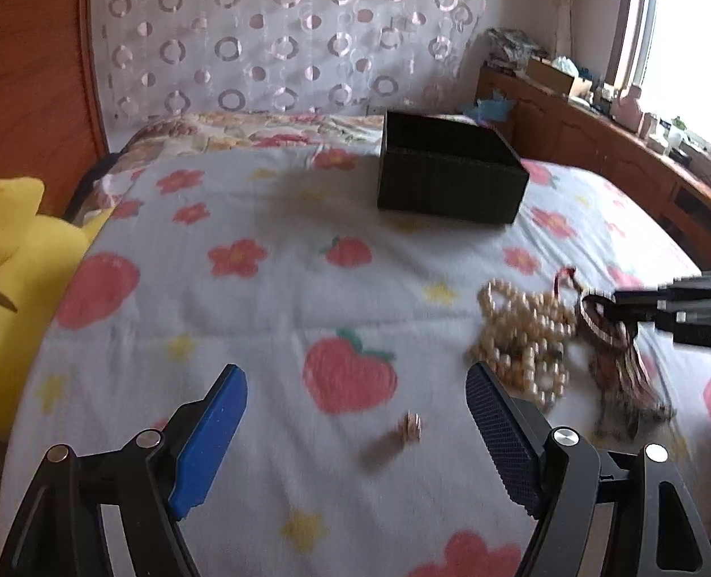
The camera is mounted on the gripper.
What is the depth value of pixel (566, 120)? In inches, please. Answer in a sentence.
Pixel (566, 120) sits 53.1 in from the camera.
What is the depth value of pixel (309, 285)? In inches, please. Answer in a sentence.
Pixel (309, 285) sits 8.7 in from the camera.
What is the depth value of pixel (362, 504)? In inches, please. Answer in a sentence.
Pixel (362, 504) sits 5.0 in from the camera.
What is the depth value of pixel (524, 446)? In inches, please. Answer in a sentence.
Pixel (524, 446) sits 2.8 in from the camera.
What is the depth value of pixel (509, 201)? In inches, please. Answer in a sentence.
Pixel (509, 201) sits 10.8 in from the camera.
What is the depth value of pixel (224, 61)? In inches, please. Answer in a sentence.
Pixel (224, 61) sits 60.7 in from the camera.
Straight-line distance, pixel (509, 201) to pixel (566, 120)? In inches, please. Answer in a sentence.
Measured point to point, pixel (509, 201) and pixel (566, 120) are 63.1 in apart.
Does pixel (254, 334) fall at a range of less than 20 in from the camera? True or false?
True.
